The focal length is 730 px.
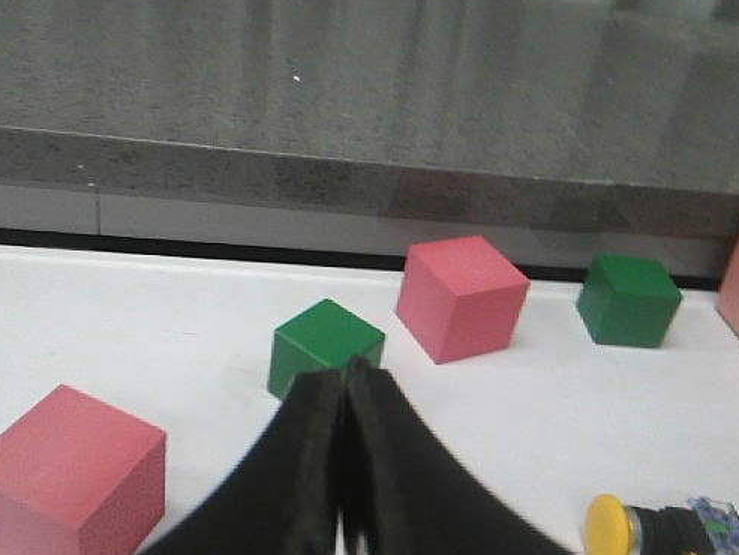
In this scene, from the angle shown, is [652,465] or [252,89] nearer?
[652,465]

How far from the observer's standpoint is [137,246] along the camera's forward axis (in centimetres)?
54.4

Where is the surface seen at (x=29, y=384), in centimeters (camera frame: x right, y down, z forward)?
(-19.5, 6.1, 42.0)

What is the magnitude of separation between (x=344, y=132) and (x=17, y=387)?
28.1 centimetres

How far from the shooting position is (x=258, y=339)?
48.3cm

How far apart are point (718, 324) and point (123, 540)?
458 mm

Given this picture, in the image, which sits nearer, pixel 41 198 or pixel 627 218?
pixel 41 198

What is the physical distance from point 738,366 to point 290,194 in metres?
0.341

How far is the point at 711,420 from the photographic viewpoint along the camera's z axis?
1.602 ft

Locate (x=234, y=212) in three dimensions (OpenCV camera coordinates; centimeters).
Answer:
(-9.8, -4.7, 52.8)

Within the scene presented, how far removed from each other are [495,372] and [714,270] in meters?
0.229

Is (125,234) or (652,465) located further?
(125,234)

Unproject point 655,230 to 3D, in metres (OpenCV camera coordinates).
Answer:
(0.218, -0.036, 0.572)

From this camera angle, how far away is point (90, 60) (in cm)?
58.1

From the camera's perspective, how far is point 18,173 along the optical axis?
1.600 ft

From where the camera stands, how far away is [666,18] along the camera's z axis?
107.5 cm

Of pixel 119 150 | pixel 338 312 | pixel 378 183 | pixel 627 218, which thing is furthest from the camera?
pixel 627 218

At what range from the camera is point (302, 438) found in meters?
0.097

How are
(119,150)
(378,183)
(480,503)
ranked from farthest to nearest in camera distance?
1. (378,183)
2. (119,150)
3. (480,503)

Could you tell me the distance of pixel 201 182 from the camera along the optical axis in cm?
50.6

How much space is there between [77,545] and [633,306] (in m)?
0.382

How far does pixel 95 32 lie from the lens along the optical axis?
2.099 ft
